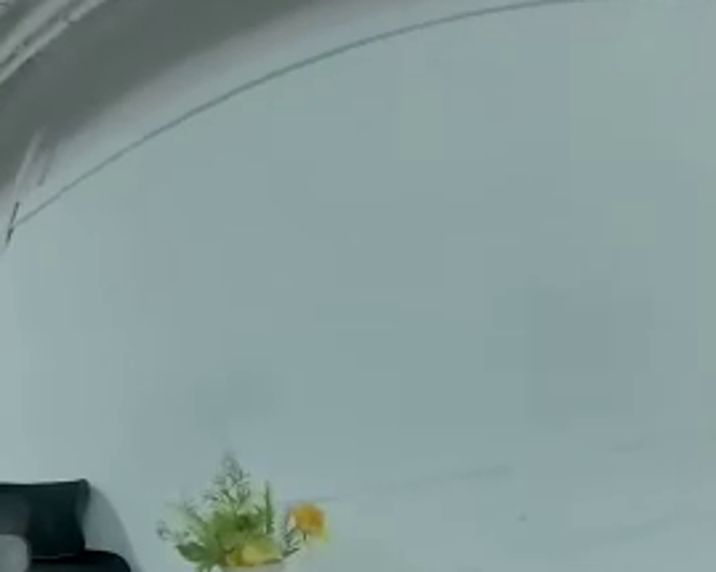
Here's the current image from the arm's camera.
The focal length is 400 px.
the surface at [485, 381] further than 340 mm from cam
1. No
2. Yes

2. Yes

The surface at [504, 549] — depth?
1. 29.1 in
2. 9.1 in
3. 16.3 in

3. 16.3 in

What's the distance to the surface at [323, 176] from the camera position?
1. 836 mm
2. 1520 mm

1. 836 mm

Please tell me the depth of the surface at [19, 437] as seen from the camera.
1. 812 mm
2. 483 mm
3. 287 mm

1. 812 mm

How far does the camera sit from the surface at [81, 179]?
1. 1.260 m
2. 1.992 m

1. 1.260 m

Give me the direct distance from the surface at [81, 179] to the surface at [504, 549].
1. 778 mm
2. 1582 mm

2. 1582 mm

